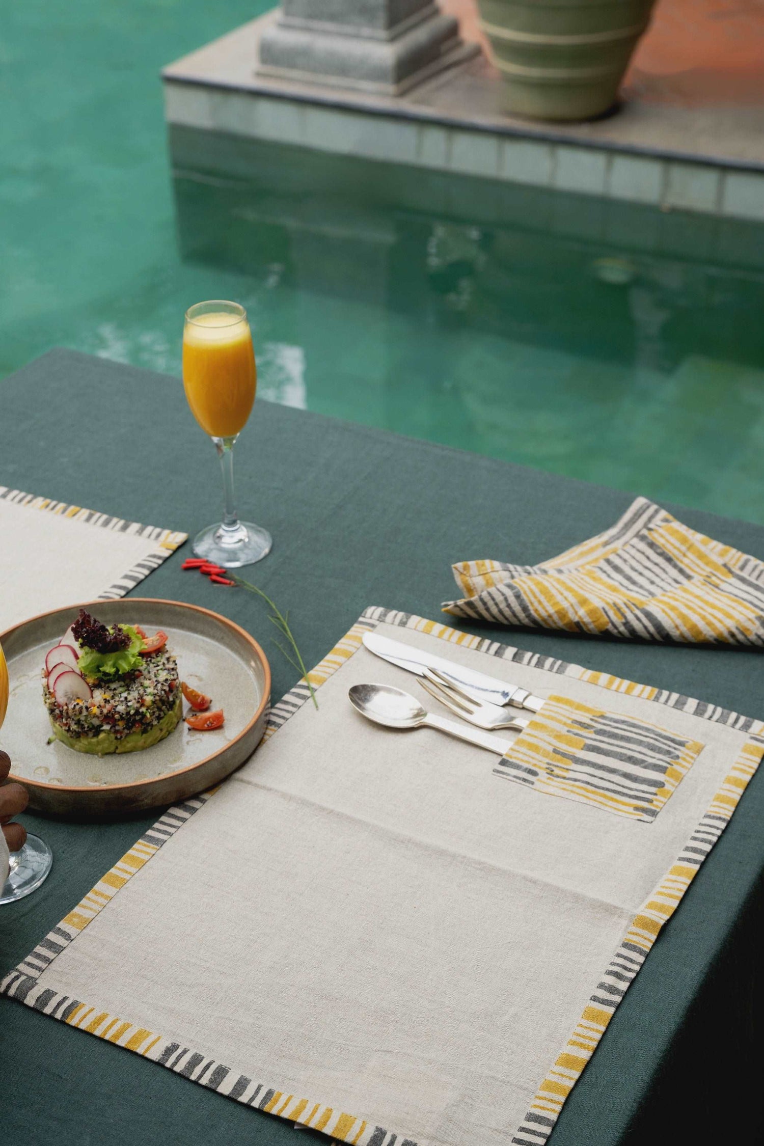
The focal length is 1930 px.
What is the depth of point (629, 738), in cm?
122.1
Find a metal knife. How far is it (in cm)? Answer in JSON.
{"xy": [453, 672], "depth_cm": 127.0}
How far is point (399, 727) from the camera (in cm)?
122.8
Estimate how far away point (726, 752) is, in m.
1.23
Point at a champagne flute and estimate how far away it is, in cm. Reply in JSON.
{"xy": [222, 416], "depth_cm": 140.4}
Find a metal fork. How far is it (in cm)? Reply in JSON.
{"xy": [470, 705], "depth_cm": 124.6}
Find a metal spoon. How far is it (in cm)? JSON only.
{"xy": [415, 715], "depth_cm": 123.4}
